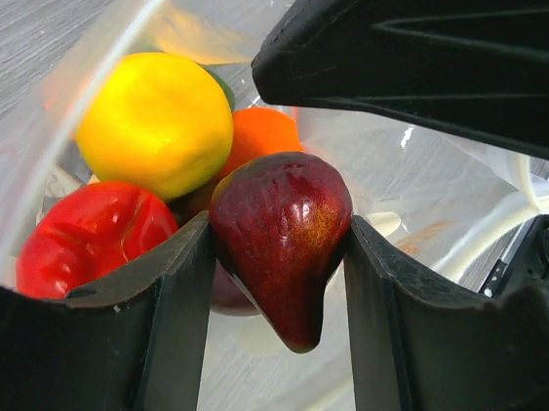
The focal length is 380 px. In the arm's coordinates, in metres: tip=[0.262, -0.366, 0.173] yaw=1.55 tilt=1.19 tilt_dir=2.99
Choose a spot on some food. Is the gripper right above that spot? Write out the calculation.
Food: pixel (155, 125)
Going straight down, the gripper lands at: (276, 222)
Offset right in the image ≈ -0.050 m
Offset up in the image ≈ 0.046 m
Image right, in the arm's axes = (cos(yaw), sin(yaw)) = (cos(1.55), sin(1.55)) = (0.021, 1.000)
Image up, in the arm's axes = (-sin(yaw), cos(yaw)) = (-1.000, 0.021)
Move = offset right · image right + offset up · image up = -0.050 · (0.021, 1.000) + 0.046 · (-1.000, 0.021) = (-0.047, -0.049) m
New position = tip + move = (0.262, -0.366) + (-0.047, -0.049) = (0.215, -0.415) m
Distance to move = √((-0.047)² + (-0.049)²) = 0.068 m
Lined up (within 0.02 m)? 0.068 ≥ 0.02, so no
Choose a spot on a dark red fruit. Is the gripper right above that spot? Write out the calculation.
Dark red fruit: pixel (282, 227)
Going straight down, the gripper lands at: (276, 222)
Offset right in the image ≈ -0.010 m
Offset up in the image ≈ -0.007 m
Image right, in the arm's axes = (cos(yaw), sin(yaw)) = (cos(1.55), sin(1.55)) = (0.021, 1.000)
Image up, in the arm's axes = (-sin(yaw), cos(yaw)) = (-1.000, 0.021)
Move = offset right · image right + offset up · image up = -0.010 · (0.021, 1.000) + (-0.007) · (-1.000, 0.021) = (0.007, -0.010) m
New position = tip + move = (0.262, -0.366) + (0.007, -0.010) = (0.269, -0.376) m
Distance to move = √(0.007² + (-0.010)²) = 0.012 m
Lined up (within 0.02 m)? 0.012 < 0.02, so yes
